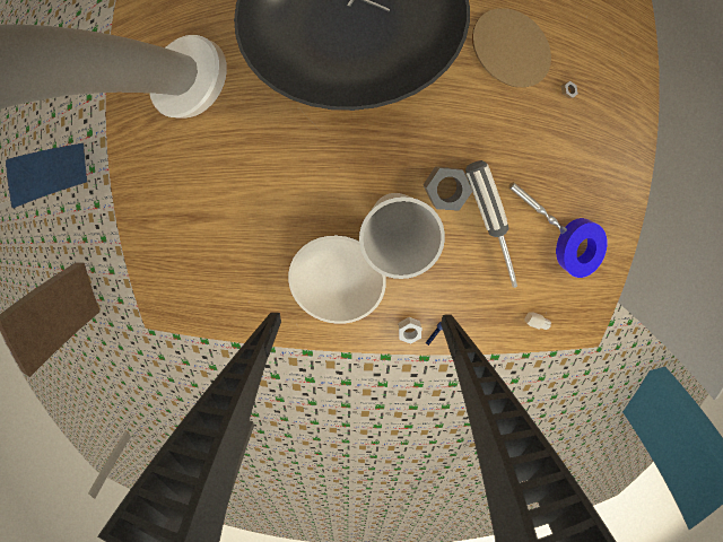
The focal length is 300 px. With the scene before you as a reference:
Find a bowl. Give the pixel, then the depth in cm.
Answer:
[334, 280], 32.3 cm

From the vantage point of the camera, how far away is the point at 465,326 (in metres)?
0.35

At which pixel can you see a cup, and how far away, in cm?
(401, 236), 29.6 cm

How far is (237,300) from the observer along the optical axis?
343mm

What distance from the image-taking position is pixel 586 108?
23.2cm

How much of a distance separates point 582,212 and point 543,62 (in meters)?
0.17

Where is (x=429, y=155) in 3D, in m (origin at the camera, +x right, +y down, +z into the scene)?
(0.065, -0.110, 0.269)

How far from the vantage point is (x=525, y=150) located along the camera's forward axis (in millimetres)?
260

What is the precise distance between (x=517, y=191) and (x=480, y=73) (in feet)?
0.40

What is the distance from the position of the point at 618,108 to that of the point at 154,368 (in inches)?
86.24

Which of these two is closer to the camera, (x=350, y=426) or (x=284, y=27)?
(x=284, y=27)

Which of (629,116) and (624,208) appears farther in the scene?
(624,208)

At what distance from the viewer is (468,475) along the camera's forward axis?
188.7 centimetres

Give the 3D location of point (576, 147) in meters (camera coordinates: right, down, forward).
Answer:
(0.235, -0.135, 0.252)

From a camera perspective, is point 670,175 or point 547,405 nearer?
point 670,175

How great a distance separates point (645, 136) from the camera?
9.12 inches

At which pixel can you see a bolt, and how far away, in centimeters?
[434,333], 34.5 centimeters

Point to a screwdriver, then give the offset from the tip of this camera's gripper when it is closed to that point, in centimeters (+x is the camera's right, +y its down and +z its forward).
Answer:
[490, 208], offset (12.3, -8.2, 12.7)

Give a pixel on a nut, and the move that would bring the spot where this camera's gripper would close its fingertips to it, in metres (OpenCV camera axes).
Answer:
(455, 197), offset (0.091, -0.093, 0.137)

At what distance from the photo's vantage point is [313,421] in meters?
1.59

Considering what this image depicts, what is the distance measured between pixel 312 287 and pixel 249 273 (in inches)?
3.02

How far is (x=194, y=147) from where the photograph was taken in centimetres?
26.8
